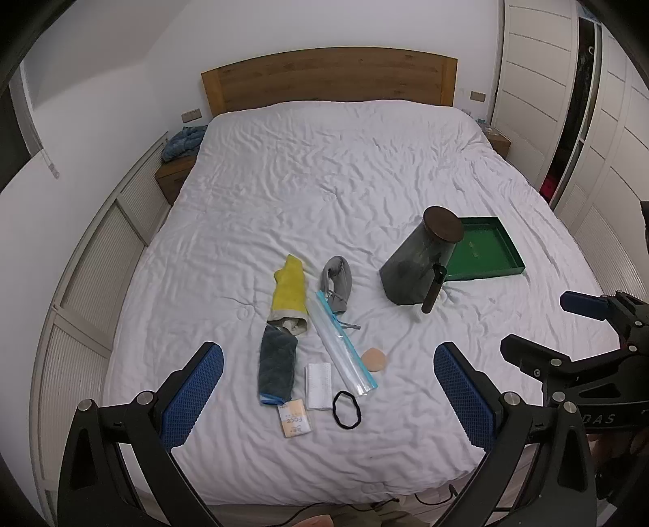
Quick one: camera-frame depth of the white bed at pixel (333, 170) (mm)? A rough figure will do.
The white bed at pixel (333, 170) sits about 872 millimetres away.
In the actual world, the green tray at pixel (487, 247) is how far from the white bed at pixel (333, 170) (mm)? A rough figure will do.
roughly 598 millimetres
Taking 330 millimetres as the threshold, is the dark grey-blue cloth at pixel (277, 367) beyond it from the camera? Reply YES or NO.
YES
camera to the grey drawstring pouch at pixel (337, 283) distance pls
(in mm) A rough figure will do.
Close to 572 millimetres.
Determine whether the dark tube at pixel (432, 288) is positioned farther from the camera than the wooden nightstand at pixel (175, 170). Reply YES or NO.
NO
